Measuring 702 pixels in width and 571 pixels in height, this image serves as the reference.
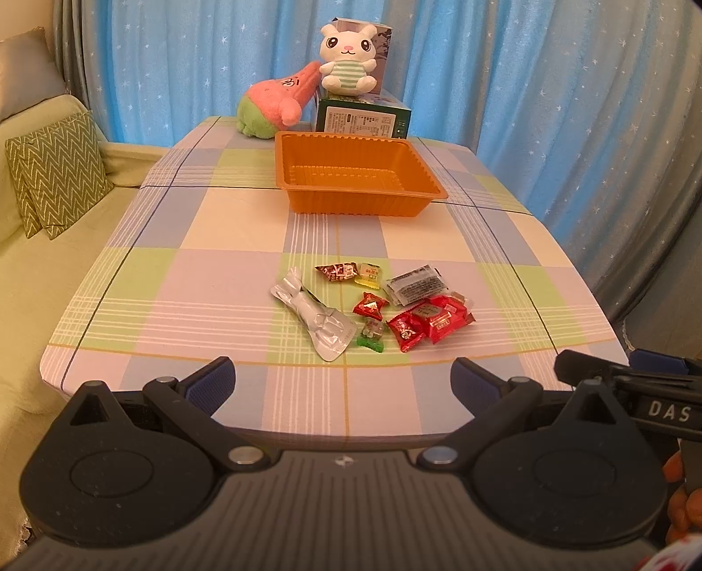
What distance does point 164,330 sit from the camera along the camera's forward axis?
12.45 inches

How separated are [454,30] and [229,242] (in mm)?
918

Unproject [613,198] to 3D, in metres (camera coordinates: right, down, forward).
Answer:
(0.987, -0.319, 0.926)

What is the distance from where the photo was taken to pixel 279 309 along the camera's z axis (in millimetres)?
368

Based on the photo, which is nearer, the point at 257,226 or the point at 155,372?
the point at 155,372

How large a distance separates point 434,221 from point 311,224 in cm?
21.7

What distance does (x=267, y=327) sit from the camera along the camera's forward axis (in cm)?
34.8

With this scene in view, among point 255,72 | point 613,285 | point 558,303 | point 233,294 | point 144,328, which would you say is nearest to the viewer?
point 144,328

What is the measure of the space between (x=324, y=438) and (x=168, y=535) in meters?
0.253

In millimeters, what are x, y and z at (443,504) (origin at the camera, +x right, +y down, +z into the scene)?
(16, 38, 47)

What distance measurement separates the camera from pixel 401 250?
0.484 metres

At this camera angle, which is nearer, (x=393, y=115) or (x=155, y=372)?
(x=155, y=372)

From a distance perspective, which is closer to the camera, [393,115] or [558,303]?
[558,303]

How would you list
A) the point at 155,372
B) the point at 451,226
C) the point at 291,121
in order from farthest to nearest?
the point at 291,121 > the point at 451,226 > the point at 155,372

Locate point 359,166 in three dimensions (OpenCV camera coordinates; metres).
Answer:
(0.018, -0.239, 0.638)

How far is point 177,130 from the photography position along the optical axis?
3.618 ft

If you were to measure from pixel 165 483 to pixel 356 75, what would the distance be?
0.740m

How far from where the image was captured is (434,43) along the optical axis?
79.1 cm

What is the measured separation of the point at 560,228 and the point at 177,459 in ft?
4.579

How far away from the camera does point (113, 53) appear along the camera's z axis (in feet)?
2.698

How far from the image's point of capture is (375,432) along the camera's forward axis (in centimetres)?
28.1

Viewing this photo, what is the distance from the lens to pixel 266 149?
666mm

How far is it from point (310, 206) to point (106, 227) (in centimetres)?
86.2
